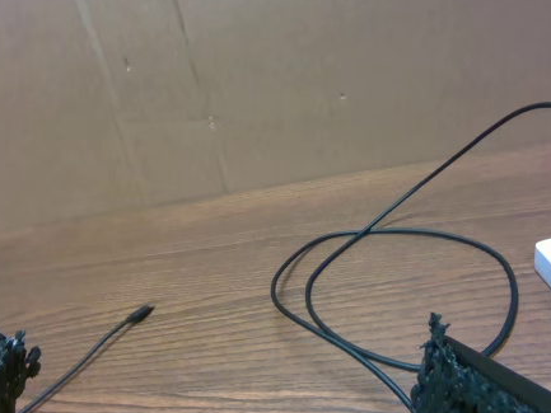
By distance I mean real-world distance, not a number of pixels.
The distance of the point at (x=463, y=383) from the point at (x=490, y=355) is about 25.9 cm.
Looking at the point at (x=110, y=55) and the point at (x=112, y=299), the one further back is the point at (x=110, y=55).
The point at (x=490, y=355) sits 30.7 cm from the camera.
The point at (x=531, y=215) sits 44.4 cm from the camera.
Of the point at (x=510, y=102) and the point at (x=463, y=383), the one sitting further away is the point at (x=510, y=102).
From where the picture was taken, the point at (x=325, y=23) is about 54.1 cm away.
